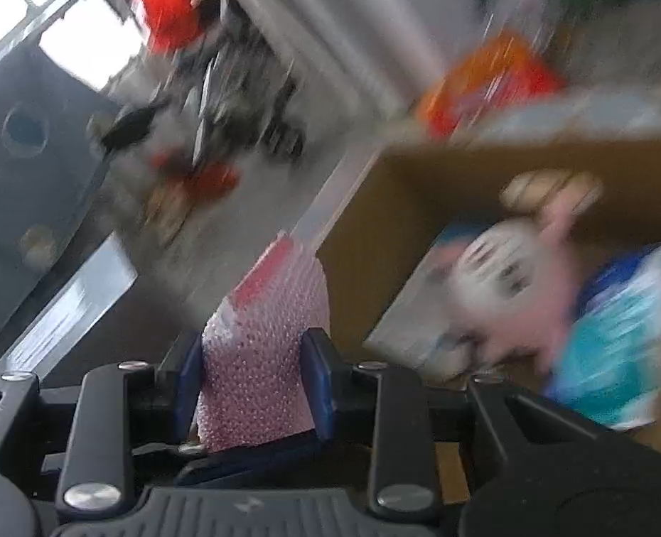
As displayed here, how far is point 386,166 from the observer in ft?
1.689

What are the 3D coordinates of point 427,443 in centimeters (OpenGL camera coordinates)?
(1.5, -2.6, -7.6)

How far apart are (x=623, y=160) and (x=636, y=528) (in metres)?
0.377

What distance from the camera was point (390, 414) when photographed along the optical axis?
8.5cm

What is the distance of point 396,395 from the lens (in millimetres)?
92

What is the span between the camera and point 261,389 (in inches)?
5.10

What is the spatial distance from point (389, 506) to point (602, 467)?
0.031 m

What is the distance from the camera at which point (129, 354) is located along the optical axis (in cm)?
135.1

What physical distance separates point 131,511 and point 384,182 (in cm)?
47.6

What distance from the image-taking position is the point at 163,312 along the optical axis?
135.9 centimetres

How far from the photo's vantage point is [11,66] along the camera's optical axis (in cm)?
218.9

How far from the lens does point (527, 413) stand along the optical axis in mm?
87

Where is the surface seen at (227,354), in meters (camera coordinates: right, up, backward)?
(-0.025, -0.021, -0.128)

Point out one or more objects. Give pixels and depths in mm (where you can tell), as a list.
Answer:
- open cardboard box [391, 225]
- pink dotted cloth [266, 344]: 129 mm

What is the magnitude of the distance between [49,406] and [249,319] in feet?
0.186
